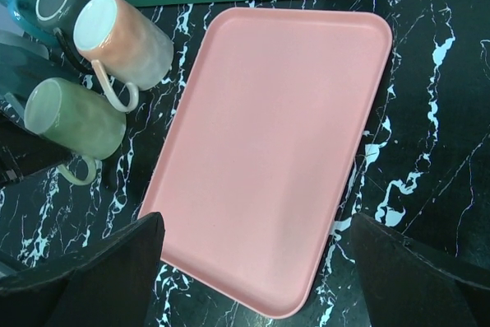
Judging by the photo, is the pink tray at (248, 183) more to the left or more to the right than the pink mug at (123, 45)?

Right

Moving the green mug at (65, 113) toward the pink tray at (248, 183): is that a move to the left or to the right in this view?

Right

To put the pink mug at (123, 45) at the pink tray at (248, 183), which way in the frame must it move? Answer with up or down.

Down

